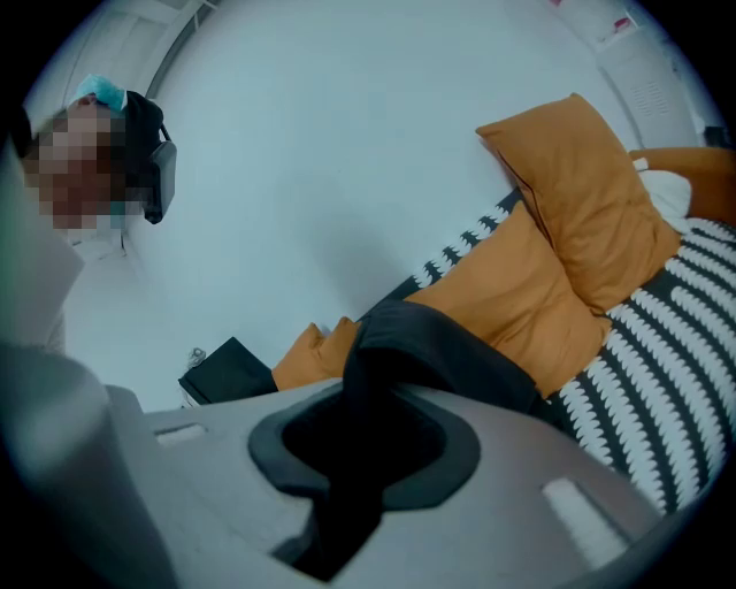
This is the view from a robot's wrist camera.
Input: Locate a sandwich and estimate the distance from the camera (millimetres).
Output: Not found
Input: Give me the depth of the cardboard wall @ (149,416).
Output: Not in this picture
